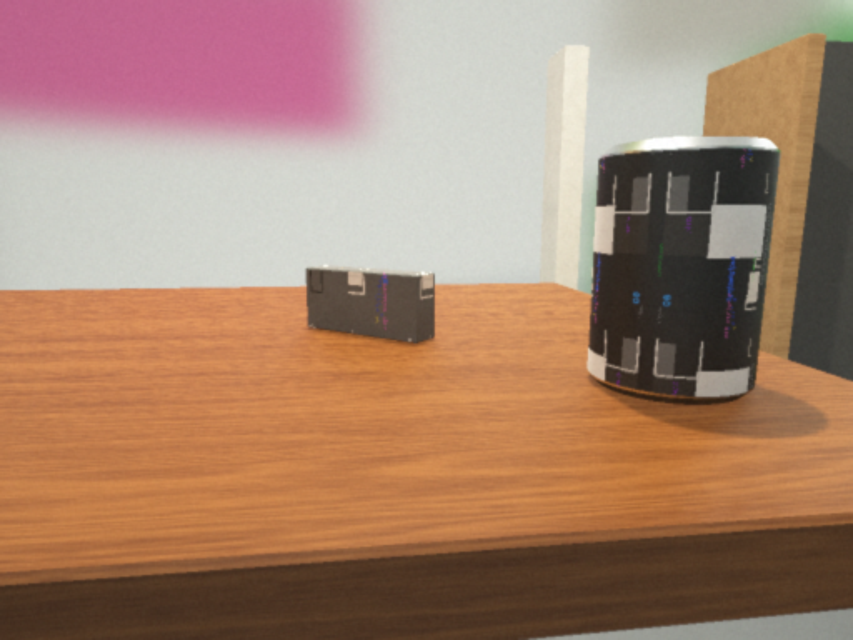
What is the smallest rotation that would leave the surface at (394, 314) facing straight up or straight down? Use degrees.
90
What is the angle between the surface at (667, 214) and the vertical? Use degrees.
0
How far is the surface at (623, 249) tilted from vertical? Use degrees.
0
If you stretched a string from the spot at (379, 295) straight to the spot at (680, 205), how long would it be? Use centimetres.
19.7
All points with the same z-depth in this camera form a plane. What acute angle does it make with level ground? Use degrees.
80
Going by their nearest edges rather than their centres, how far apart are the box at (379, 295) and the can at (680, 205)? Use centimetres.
11.2
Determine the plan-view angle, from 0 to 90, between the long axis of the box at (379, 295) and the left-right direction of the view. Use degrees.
34
